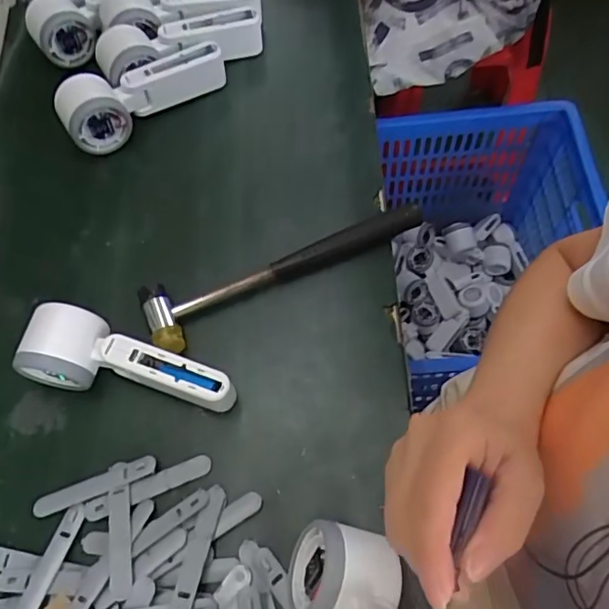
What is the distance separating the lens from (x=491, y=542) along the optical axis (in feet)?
0.740

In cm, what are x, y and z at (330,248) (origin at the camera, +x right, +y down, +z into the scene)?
(2.2, -4.8, 46.8)

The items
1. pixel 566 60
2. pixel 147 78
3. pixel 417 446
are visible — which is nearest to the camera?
pixel 417 446

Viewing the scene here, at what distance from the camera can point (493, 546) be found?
0.225m

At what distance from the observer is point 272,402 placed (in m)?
0.436

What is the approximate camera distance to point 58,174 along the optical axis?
508 mm

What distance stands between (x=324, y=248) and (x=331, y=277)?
0.093 feet

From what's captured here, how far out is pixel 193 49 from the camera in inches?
21.98

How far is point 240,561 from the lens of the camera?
38.4 cm

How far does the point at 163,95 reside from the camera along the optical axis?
558mm

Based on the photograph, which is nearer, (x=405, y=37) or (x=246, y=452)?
(x=246, y=452)

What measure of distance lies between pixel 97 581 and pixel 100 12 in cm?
53.7

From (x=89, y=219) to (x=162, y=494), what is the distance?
263 mm

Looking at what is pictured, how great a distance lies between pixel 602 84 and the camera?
1.651 meters

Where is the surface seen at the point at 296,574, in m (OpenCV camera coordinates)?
(-0.005, 0.173, 0.351)

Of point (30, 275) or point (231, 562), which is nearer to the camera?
point (231, 562)

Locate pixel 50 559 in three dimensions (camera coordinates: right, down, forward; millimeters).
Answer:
(-179, 180, 389)

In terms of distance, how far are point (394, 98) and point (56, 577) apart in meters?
0.932

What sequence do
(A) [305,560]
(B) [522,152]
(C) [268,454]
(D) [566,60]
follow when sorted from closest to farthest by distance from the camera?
(A) [305,560], (C) [268,454], (B) [522,152], (D) [566,60]

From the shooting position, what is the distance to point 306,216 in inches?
21.07

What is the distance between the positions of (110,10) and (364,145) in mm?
302

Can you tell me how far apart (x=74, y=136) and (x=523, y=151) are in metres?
0.883

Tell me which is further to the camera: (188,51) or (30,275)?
(188,51)
